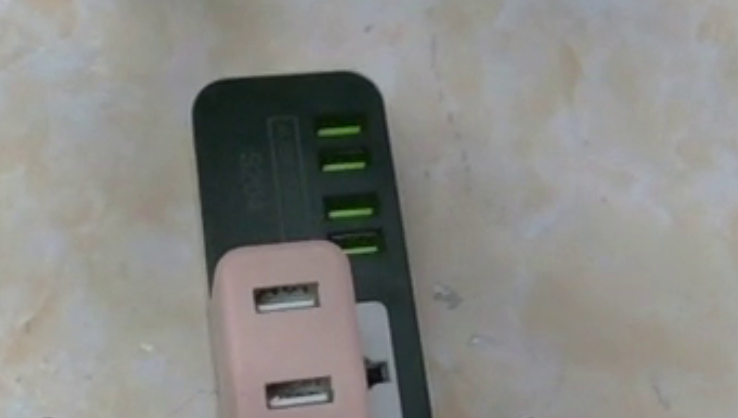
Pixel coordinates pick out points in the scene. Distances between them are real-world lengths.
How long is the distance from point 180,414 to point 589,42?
0.537ft

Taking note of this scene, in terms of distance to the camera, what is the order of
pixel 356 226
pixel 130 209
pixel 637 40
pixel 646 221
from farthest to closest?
pixel 637 40, pixel 646 221, pixel 130 209, pixel 356 226

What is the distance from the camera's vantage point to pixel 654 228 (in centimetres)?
27.3

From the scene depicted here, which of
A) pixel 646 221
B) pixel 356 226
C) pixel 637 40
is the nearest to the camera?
pixel 356 226

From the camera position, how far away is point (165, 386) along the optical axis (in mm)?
237

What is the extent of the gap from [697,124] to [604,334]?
0.07 meters

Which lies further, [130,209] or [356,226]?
[130,209]

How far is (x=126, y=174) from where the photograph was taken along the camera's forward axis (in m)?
0.26

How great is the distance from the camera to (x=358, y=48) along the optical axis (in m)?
0.28

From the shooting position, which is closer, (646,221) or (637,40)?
(646,221)

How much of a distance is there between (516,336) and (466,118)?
0.214 feet

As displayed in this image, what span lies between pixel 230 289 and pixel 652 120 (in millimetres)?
163

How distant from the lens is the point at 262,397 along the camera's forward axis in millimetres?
165

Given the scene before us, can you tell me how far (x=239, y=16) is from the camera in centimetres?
27.7

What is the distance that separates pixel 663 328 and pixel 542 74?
8.2 cm

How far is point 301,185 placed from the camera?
0.753 feet

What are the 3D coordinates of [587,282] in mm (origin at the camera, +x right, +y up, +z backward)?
(61, -21, -264)

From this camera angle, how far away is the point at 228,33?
0.28 meters

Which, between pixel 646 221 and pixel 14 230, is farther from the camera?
pixel 646 221

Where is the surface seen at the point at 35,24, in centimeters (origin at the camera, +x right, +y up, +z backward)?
(-9.5, 5.2, -26.7)

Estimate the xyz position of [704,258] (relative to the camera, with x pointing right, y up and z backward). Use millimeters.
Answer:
(96, -15, -272)

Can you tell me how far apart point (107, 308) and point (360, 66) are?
3.96 inches

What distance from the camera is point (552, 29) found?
11.47 inches
